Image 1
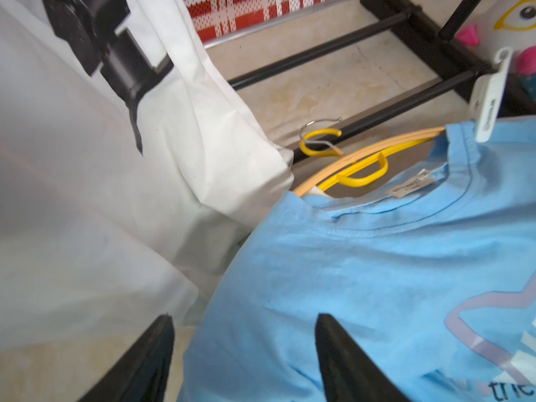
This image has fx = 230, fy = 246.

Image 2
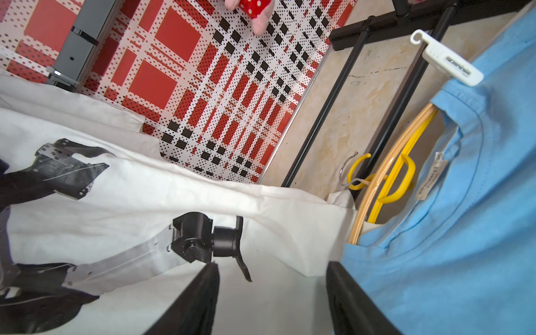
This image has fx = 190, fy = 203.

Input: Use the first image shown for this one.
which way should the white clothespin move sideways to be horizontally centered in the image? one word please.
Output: Left
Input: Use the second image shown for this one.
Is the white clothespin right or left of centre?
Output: Right
